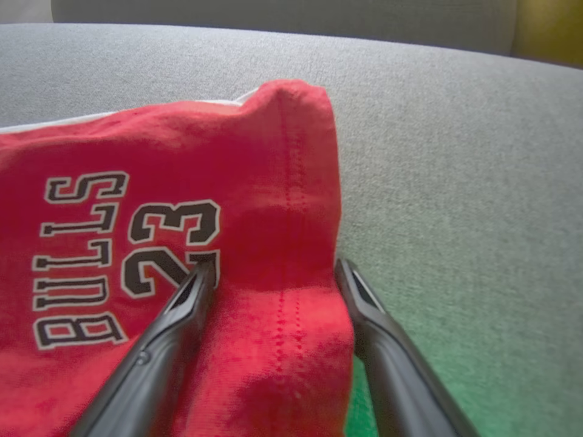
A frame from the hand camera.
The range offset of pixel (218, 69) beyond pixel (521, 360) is 9.9 cm.
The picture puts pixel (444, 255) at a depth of 11.4 cm.
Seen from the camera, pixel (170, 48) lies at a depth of 20.9 cm.
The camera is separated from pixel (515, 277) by 10.9 cm.
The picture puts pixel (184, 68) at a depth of 19.6 cm.
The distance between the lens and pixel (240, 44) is 20.5 cm.
